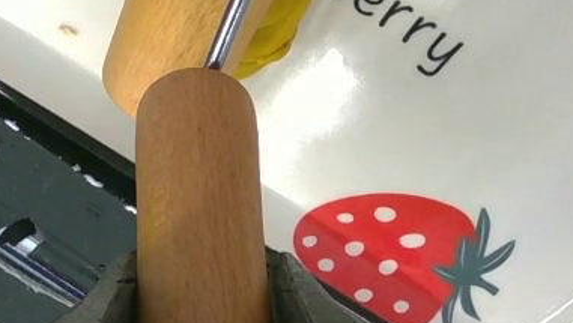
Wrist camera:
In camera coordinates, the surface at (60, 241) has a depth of 11.4 inches.
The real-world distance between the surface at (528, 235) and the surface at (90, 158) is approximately 7.1 inches.
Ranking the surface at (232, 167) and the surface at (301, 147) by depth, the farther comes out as the surface at (301, 147).
